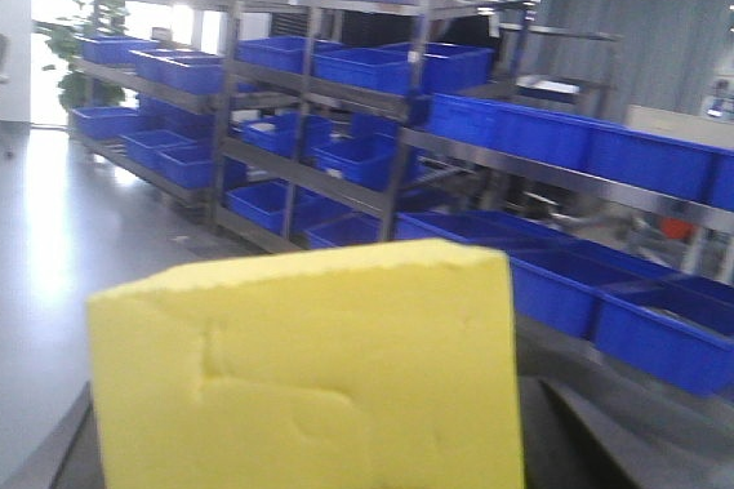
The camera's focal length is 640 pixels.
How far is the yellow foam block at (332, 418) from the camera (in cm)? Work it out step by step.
Physical span ≈ 5.3 cm
Endpoints: (99, 435), (517, 406)
Apparent span = √((517 − 99)² + (435 − 406)²) = 419 px
Distance from the camera = focal length × physical span ÷ apparent span = 640 × 5.3 ÷ 419 = 8.1 cm
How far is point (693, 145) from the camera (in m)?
1.686
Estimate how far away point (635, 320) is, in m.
1.910
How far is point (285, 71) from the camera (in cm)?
315.0
